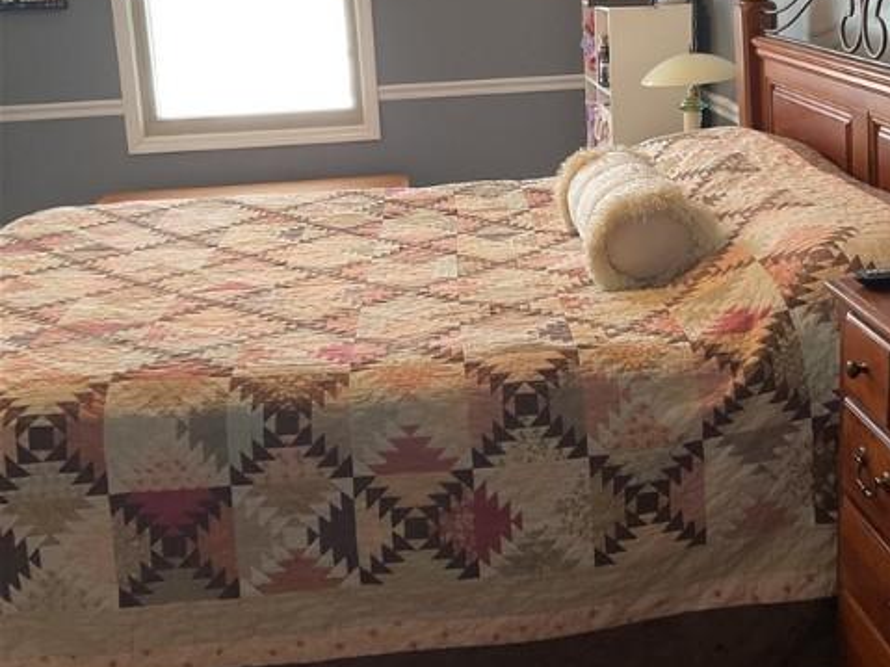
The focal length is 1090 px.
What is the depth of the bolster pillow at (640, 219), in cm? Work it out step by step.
Opposite edges: (563, 221), (719, 221)
Actual span ~ 31.2 cm
Apparent span = 719 - 563 = 156 px
Distance from the camera = focal length * actual span / apparent span = 1090 * 31.2 / 156 = 218.0 cm
